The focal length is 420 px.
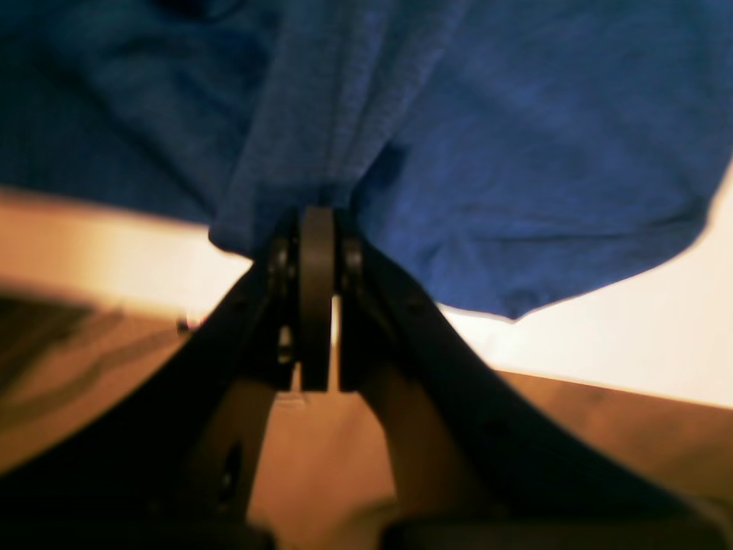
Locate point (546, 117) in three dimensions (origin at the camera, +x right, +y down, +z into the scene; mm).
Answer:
(73, -64, 179)

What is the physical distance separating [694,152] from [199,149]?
0.215m

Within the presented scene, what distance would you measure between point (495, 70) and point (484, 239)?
0.069 metres

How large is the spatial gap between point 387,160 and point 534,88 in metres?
0.064

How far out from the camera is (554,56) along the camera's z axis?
0.577ft

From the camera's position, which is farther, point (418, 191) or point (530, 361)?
point (530, 361)

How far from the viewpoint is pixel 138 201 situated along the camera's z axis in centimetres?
18.4

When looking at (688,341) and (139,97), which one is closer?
(139,97)

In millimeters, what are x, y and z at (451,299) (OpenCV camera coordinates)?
(40, 12, 206)

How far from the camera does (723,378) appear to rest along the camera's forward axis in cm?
26.1

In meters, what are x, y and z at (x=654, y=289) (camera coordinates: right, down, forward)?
(0.147, 0.007, 0.230)

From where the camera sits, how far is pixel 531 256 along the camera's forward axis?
7.94 inches

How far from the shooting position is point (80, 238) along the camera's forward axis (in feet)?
0.629

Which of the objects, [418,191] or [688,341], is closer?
[418,191]

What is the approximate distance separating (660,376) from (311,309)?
24.8 cm

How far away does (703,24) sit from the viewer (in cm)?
18.1

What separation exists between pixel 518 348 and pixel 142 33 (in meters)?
0.231

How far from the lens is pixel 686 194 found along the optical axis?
0.674 ft

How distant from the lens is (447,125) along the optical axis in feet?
0.577

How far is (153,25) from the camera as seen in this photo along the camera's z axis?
0.151 metres

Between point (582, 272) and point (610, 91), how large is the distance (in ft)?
0.266
